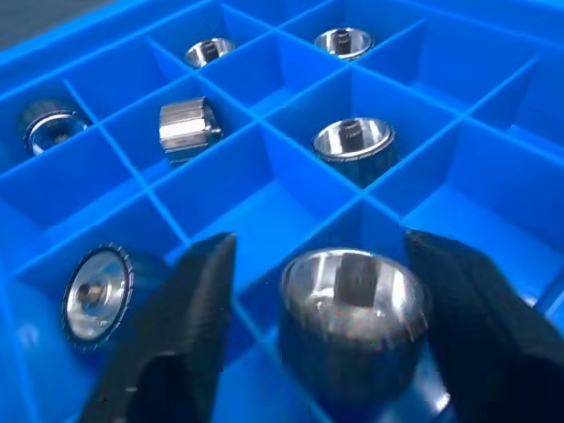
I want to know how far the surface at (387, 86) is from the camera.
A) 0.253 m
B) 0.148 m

B

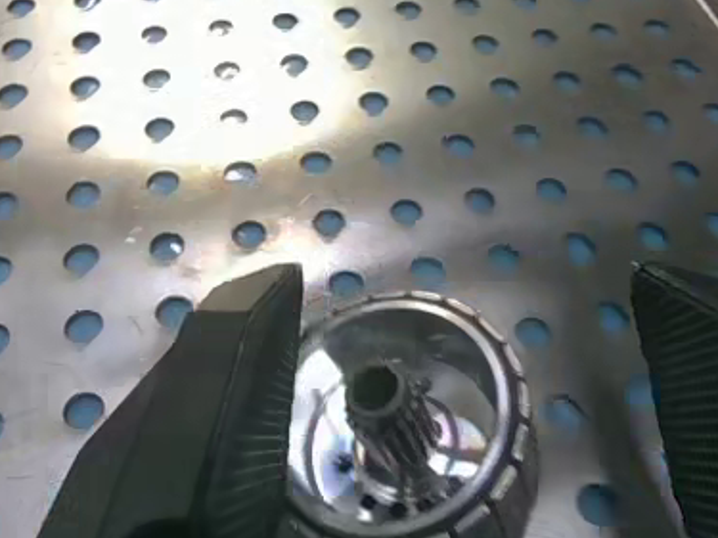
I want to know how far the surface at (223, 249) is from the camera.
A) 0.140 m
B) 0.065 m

A

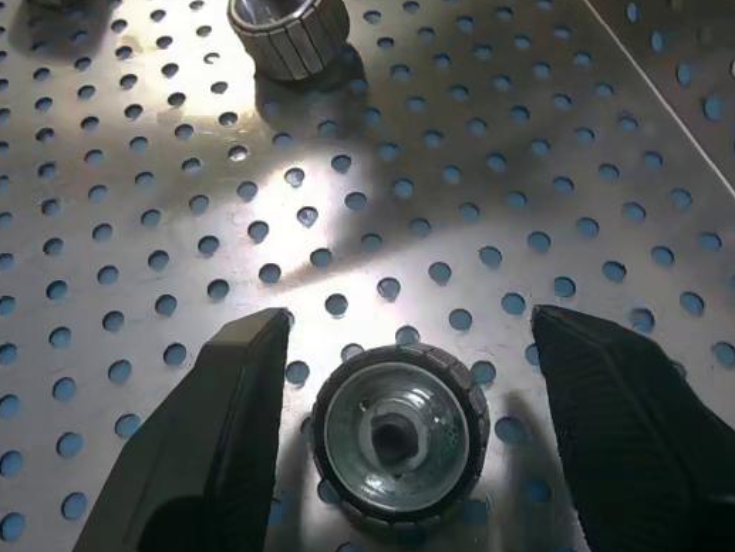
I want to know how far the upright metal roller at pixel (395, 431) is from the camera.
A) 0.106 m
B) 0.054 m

A

